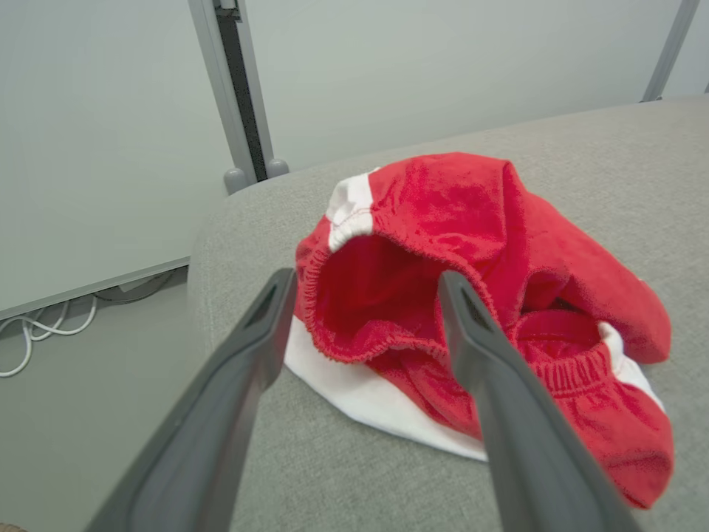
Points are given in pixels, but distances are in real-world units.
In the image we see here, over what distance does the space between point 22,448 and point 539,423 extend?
77.5cm

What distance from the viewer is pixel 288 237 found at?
31.1 cm

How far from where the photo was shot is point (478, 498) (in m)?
0.15

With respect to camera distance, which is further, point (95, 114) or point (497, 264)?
point (95, 114)

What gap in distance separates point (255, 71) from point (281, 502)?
61.2cm

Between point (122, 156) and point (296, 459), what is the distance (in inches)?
23.66

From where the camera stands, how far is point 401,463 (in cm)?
16.9

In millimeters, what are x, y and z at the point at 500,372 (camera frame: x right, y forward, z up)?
(29, 70, -21)

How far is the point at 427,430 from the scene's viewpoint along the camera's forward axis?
17.1 centimetres

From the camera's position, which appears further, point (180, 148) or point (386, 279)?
point (180, 148)

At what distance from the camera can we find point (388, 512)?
0.16 meters

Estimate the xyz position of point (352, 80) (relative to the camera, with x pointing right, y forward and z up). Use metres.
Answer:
(-0.004, 0.653, 0.340)

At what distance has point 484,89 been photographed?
76.4cm

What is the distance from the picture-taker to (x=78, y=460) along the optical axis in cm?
53.6

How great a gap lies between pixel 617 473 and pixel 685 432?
65mm

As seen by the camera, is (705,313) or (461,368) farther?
(705,313)

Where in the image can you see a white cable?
(42,333)

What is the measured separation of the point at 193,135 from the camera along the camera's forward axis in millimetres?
612
